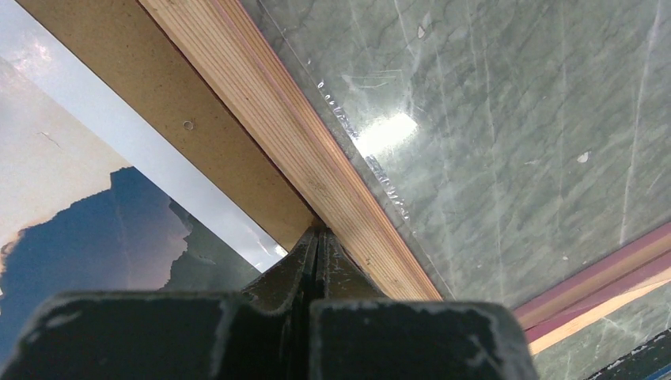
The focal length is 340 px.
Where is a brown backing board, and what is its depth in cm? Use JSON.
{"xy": [108, 31], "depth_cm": 10.0}
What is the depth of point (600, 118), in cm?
15.7
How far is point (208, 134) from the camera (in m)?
0.121
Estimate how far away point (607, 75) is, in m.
0.147
